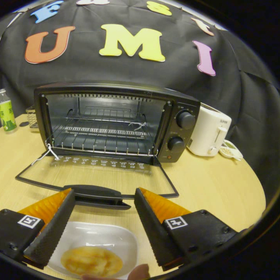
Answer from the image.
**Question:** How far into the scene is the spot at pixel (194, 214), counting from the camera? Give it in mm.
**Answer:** 76

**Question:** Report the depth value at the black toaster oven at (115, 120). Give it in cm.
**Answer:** 42.0

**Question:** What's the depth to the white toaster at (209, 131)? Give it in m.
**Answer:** 0.343

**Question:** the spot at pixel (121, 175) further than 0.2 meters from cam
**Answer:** Yes

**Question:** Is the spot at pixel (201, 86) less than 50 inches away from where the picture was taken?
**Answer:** Yes

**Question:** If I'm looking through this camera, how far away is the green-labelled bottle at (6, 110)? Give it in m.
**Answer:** 0.228

